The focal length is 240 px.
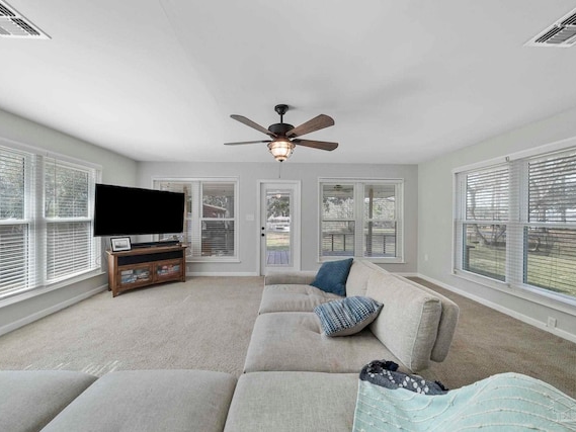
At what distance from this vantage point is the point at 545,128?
107 inches

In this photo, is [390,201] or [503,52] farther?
[390,201]

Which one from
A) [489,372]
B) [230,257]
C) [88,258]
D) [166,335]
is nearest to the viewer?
[489,372]

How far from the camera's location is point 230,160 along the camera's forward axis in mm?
4543

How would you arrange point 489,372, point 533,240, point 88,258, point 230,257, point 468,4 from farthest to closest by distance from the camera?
point 230,257 → point 88,258 → point 533,240 → point 489,372 → point 468,4

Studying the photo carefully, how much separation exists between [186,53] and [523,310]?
172 inches

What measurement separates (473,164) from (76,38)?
4596 mm

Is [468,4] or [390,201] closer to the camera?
[468,4]

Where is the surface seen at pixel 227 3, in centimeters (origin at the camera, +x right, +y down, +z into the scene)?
(-32, -109, 121)

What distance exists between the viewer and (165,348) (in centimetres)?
219

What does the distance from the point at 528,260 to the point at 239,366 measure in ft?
11.6

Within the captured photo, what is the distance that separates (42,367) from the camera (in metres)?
1.88

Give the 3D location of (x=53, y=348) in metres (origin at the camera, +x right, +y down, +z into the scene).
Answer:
(-2.21, 1.24, 2.14)

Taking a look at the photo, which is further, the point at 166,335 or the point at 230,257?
the point at 230,257

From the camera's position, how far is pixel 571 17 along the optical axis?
1330mm

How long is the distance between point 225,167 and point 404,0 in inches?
156

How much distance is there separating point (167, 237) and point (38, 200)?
6.83 feet

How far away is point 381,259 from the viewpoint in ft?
16.2

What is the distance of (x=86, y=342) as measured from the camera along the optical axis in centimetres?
225

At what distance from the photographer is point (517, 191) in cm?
306

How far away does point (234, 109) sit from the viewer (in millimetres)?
2395

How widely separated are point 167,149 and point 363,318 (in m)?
3.76

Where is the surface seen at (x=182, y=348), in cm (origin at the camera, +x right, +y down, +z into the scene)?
(-100, 125, 220)
